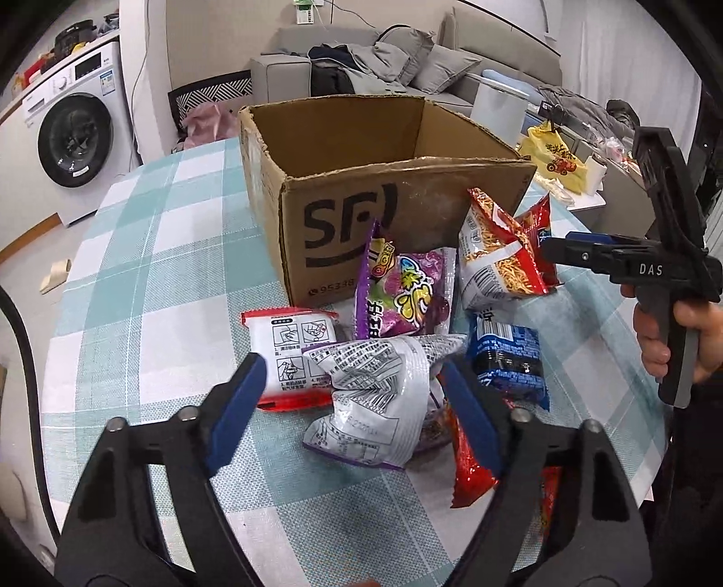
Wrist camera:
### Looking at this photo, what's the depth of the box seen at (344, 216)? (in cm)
~18.0 cm

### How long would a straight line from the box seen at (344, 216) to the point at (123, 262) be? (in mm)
~298 mm

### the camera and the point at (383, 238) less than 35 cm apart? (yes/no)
yes

